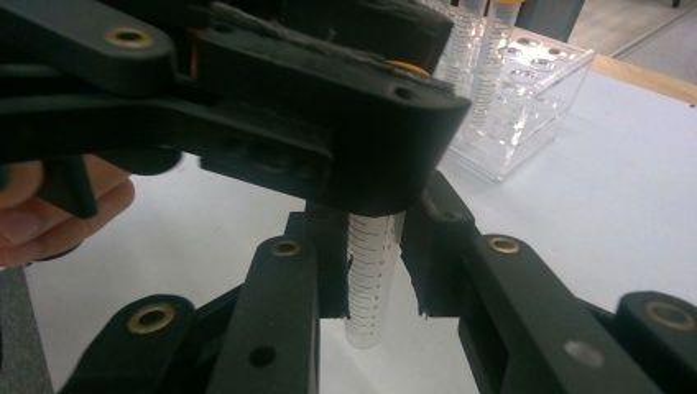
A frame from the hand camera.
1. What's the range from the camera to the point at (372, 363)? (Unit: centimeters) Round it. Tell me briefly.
The point at (372, 363) lies at roughly 17 cm from the camera.
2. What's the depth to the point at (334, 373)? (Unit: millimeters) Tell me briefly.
Looking through the camera, the point at (334, 373) is about 166 mm away.
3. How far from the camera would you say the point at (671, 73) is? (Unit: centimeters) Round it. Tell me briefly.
The camera sees the point at (671, 73) at a depth of 178 cm.
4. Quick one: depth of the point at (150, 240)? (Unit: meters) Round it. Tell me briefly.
The camera sees the point at (150, 240) at a depth of 0.22 m.
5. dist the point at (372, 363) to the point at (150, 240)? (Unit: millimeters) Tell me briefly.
The distance separating the point at (372, 363) and the point at (150, 240) is roughly 151 mm.
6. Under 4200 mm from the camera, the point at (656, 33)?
yes
